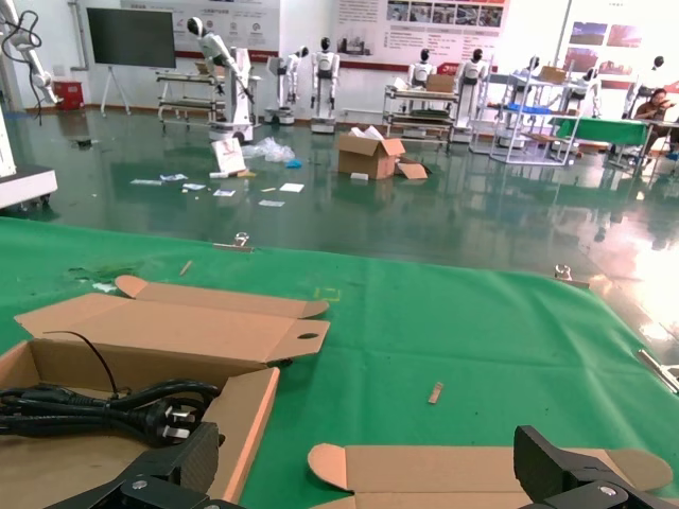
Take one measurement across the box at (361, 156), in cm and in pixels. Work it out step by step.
True size ≈ 56.0 cm
Endpoints: (339, 155), (395, 160)
Size in the image = √((395 − 339)² + (160 − 155)²) = 56 px
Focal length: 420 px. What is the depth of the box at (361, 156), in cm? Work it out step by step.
Distance = focal length × true size ÷ size in the image = 420 × 56.0 ÷ 56 = 420.0 cm
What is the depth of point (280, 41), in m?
5.42
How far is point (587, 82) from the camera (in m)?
4.48
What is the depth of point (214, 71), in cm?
463.8
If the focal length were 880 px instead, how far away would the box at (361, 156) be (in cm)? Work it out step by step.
Distance = focal length × true size ÷ size in the image = 880 × 56.0 ÷ 56 = 880.0 cm
